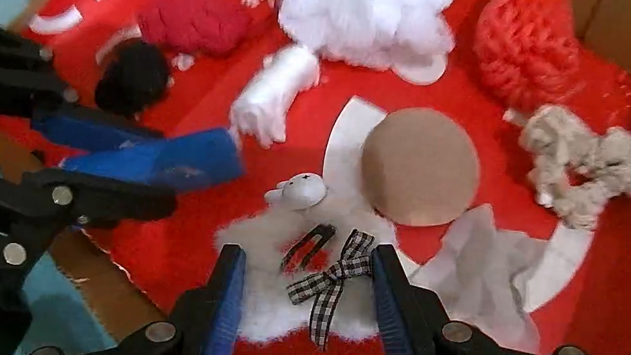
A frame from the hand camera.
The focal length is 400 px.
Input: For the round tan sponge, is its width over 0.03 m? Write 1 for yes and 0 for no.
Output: 1
